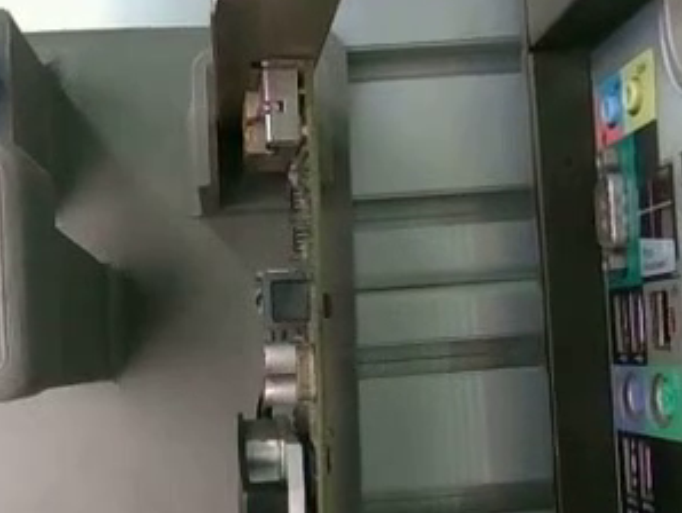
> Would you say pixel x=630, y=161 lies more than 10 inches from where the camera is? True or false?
false
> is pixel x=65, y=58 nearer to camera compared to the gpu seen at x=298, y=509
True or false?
false
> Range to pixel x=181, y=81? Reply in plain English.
The depth of pixel x=181, y=81 is 9.6 inches.
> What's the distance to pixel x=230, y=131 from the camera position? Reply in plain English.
In camera coordinates, pixel x=230, y=131 has a depth of 8.1 inches.
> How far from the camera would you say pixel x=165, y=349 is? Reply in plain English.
Pixel x=165, y=349 sits 9.2 inches from the camera.
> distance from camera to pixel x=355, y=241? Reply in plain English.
The depth of pixel x=355, y=241 is 9.8 inches.
